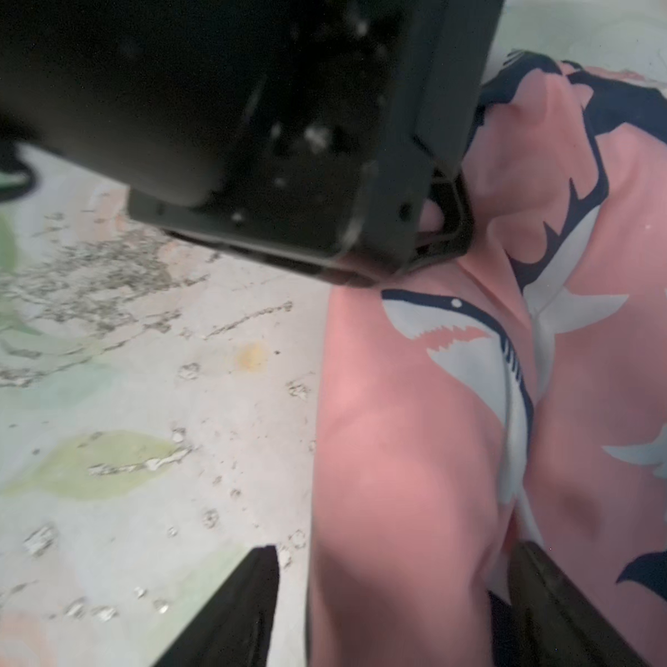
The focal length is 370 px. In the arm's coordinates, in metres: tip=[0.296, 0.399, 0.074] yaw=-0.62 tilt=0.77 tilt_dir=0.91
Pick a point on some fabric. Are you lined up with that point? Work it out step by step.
Fabric: pixel (565, 394)
Spot straight below the gripper: (380, 549)
Gap right in the picture: about 0.080 m
Gap up in the picture: about 0.048 m
Picture right, in the arm's axes = (cos(yaw), sin(yaw)) = (cos(-0.62), sin(-0.62)) = (0.814, -0.581)
Picture up, in the arm's axes = (-sin(yaw), cos(yaw)) = (0.581, 0.814)
Move = gap right * picture right + gap up * picture up = 0.080 * (0.814, -0.581) + 0.048 * (0.581, 0.814) = (0.093, -0.007) m
Target = tip + move = (0.296, 0.399) + (0.093, -0.007) = (0.389, 0.392) m
Length of the move = sqrt(0.093^2 + (-0.007)^2) = 0.093 m
Lined up (within 0.02 m)? 0.093 >= 0.02, so no
